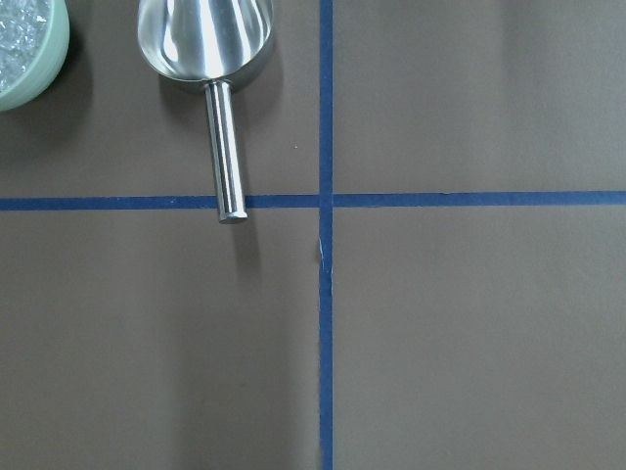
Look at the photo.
- From this vantage point, how far off is the spot at pixel (428, 407)? Roughly is fine.
- 0.33 m
- Compute the norm of the vector from the spot at pixel (112, 121) to the spot at pixel (439, 403). Roughly is fine.
- 0.33 m
- How far away does the spot at pixel (439, 403) sit from the point where this was shot? Roughly is fine.
- 0.33 m
- Distance from the spot at pixel (483, 388) to the spot at pixel (202, 394)? Roughly is fine.
- 0.21 m
